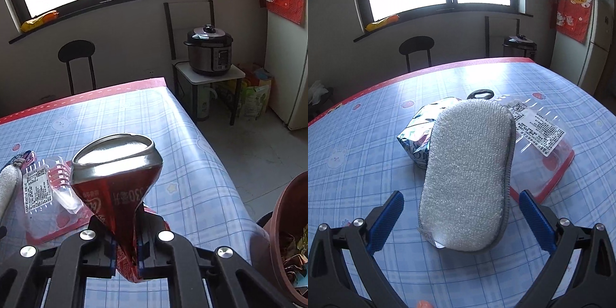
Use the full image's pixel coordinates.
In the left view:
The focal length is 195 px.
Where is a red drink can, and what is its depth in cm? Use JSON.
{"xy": [116, 175], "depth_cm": 8.0}
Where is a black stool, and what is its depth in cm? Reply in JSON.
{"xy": [76, 51], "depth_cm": 99.1}
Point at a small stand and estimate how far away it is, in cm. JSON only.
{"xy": [210, 78], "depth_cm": 98.8}
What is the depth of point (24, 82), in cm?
122.5
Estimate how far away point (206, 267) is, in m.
0.06
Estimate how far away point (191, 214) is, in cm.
22.1
